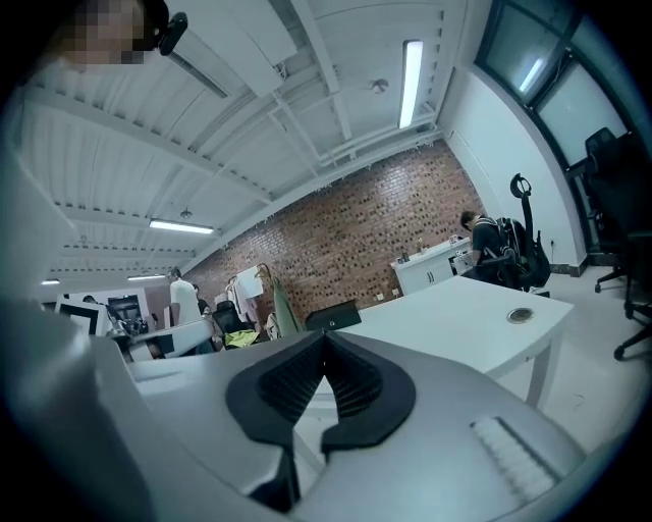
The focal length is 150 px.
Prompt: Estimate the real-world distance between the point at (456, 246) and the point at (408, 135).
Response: about 210cm

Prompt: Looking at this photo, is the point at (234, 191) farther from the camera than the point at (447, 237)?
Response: yes

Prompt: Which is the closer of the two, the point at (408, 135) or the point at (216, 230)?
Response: the point at (408, 135)

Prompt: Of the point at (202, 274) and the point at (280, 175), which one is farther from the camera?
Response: the point at (202, 274)

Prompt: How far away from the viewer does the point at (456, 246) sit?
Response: about 148cm

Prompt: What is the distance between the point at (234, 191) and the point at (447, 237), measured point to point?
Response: about 355cm

